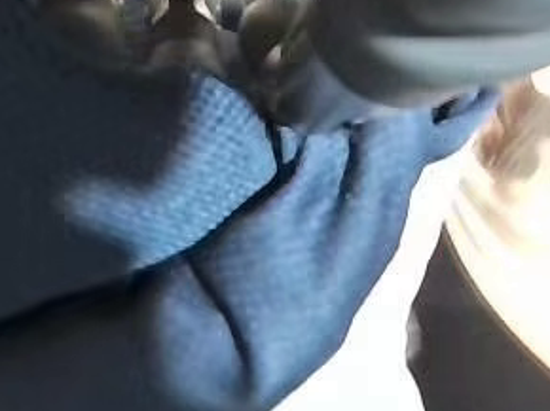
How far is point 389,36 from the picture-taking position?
0.076 metres

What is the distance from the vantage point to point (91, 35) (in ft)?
0.298

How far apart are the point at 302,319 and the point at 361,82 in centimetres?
3.9

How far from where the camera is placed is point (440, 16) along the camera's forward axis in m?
0.069

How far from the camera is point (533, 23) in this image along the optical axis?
0.222 ft

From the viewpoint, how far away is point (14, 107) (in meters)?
0.088

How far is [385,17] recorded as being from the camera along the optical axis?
0.073m

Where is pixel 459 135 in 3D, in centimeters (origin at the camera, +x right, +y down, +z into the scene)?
(3.4, -1.4, 11.7)

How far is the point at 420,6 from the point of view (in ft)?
0.226

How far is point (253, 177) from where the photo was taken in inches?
3.69

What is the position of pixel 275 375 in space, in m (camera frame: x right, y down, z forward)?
(0.000, 0.028, 0.101)

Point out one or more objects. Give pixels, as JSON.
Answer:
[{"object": "blue cloth", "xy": [54, 237]}]
